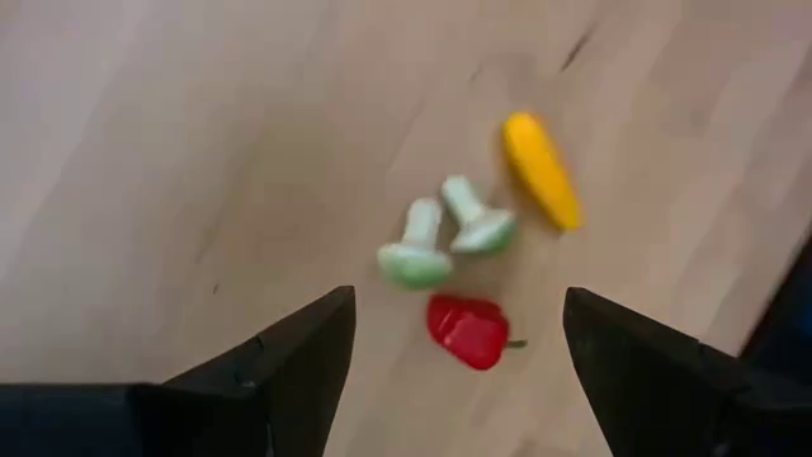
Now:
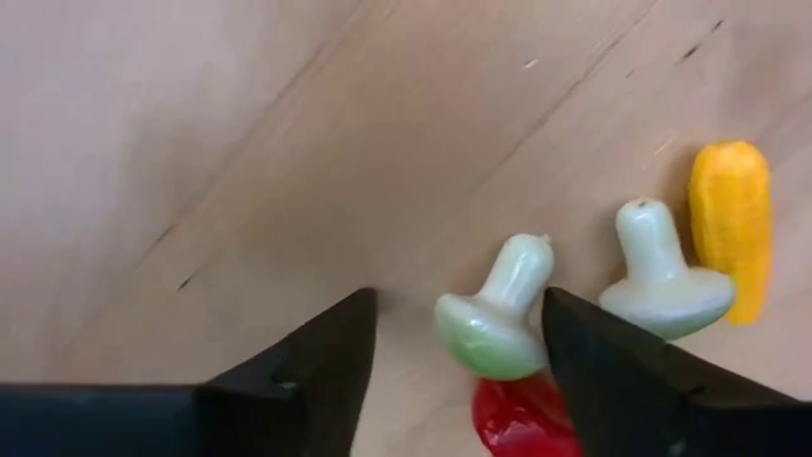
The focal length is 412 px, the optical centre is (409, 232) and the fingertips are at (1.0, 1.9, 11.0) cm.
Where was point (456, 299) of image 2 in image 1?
[388, 243]
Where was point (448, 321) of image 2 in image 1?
[387, 261]
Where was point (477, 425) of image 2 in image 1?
[434, 336]
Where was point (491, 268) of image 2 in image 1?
[408, 225]
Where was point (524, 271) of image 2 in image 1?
[425, 217]
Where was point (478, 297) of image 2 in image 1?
[402, 240]
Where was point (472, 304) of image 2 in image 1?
[398, 242]
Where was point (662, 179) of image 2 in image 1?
[492, 148]
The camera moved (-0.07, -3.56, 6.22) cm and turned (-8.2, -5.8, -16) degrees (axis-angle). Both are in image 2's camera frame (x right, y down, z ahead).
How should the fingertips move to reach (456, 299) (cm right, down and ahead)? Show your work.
Same point in image 1: (388, 243)
Lens distortion: small
Corrected for the turn = (388, 243) rotated by (8.2, 5.8, 16) degrees = (435, 184)
Shift in y = 184 - 299 = -115 px
Pixels from centre = 184 - 232 = -48 px
Depth = (focal length * move down - pixels from centre * move ahead) / shift = (412 * (-3.56) - (-48) * 6.22) / (-115) = (-1466.72 - (-298.56)) / (-115) = -1168.16 / (-115) = 10.2 cm
Right of the camera = (x - centre x) * depth / focal length = (456 - 409) * 10.2 / 412 = 1.2 cm
Down from the camera = (y - centre y) * depth / focal length = (299 - 232) * 10.2 / 412 = 1.7 cm
From the fingertips = (right, down, depth) - fingertips = (1.2, 1.7, 10.2) - (1.0, 1.9, 11.0) = (0.2, -0.2, -0.8) cm
Is that point where the fingertips would close? yes
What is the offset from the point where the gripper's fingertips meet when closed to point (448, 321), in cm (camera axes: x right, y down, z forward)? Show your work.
Same point in image 1: (387, 261)
Lens distortion: small
Corrected for the turn = (387, 261) rotated by (8.2, 5.8, 16) degrees = (429, 201)
Shift in y = 201 - 321 = -120 px
Pixels from centre = 201 - 232 = -31 px
Depth = (focal length * move down - pixels from centre * move ahead) / shift = (412 * (-3.56) - (-31) * 6.22) / (-120) = (-1466.72 - (-192.82)) / (-120) = -1273.9 / (-120) = 10.6 cm
Right of the camera = (x - centre x) * depth / focal length = (448 - 409) * 10.6 / 412 = 1.0 cm
Down from the camera = (y - centre y) * depth / focal length = (321 - 232) * 10.6 / 412 = 2.3 cm
From the fingertips = (right, down, depth) - fingertips = (1.0, 2.3, 10.6) - (1.0, 1.9, 11.0) = (0.0, 0.4, -0.4) cm
Is that point where the fingertips would close? yes
